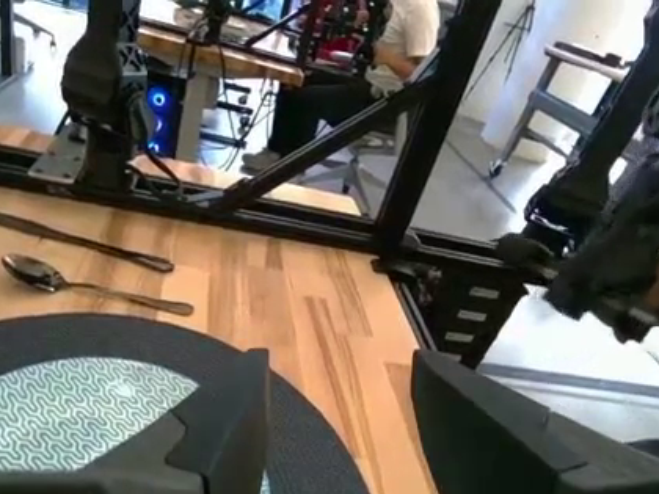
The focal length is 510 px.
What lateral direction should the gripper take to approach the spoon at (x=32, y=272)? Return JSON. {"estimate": "left"}
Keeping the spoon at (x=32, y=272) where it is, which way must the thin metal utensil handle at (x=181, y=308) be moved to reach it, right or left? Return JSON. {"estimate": "left"}
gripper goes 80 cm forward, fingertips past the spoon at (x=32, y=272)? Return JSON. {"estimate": true}
